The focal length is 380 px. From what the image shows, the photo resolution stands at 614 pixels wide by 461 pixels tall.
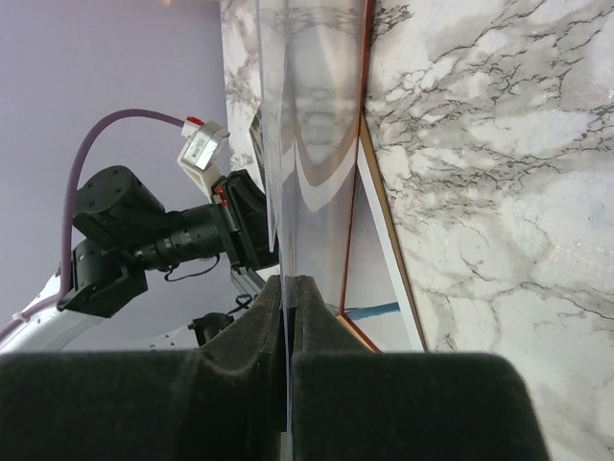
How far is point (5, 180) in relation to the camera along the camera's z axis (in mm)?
685

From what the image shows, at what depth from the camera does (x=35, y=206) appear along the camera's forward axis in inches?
28.21

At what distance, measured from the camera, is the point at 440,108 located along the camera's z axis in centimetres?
28.2

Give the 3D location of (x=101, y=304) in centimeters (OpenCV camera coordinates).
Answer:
(-22.8, 7.9, 40.9)

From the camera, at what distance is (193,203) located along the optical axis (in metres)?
0.852

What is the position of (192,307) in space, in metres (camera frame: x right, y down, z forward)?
(-0.288, 0.185, 0.924)

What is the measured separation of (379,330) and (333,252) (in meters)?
0.099

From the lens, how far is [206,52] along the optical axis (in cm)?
78.4

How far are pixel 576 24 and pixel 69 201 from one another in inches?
16.07

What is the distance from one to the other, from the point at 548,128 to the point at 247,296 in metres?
0.589

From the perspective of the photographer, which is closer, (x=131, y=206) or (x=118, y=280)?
(x=131, y=206)

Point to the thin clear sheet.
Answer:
(307, 144)

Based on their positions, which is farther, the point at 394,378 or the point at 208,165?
the point at 208,165

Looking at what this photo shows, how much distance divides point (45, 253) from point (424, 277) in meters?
0.755

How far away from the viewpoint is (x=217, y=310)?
3.133 feet

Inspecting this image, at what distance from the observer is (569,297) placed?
21.7 centimetres

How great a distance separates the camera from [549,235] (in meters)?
0.222

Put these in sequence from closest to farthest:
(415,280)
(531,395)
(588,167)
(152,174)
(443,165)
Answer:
(588,167), (531,395), (443,165), (415,280), (152,174)
